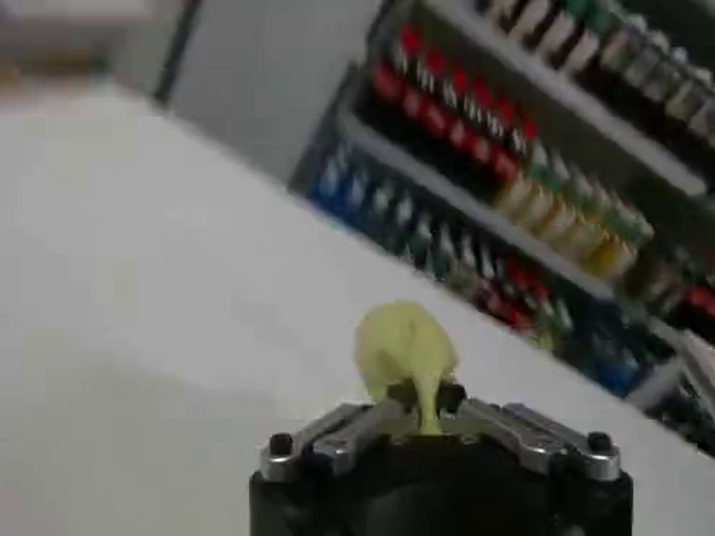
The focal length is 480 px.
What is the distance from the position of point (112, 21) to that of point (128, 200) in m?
0.479

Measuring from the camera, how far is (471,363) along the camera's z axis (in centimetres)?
50.5

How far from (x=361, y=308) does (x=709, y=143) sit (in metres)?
1.172

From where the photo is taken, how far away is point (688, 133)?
1164mm

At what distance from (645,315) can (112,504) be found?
132.1 centimetres

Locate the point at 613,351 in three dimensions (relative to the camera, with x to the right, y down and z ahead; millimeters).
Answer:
(709, 231, 1268)

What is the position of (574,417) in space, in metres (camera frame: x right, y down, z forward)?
(0.249, 0.171, 0.529)

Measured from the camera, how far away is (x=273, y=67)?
1750 mm

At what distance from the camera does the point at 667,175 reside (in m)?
1.158

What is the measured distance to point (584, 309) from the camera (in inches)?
54.95

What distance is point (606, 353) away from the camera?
1.277m

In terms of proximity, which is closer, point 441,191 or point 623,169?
point 441,191

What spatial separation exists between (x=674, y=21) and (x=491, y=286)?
0.892 metres

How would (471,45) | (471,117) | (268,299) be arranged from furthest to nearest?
(471,45) → (471,117) → (268,299)

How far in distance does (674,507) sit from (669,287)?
84.8cm

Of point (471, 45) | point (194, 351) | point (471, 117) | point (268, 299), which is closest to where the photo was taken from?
point (194, 351)

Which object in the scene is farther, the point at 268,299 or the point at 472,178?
the point at 472,178

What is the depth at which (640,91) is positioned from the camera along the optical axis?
3.687 feet

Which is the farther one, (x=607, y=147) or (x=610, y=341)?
(x=607, y=147)

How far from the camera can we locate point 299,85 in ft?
5.750

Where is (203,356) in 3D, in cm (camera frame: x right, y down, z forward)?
(-10.5, 6.0, 33.7)

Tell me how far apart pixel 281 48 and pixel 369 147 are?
72.8 cm

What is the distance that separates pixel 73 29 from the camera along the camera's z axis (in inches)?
27.23
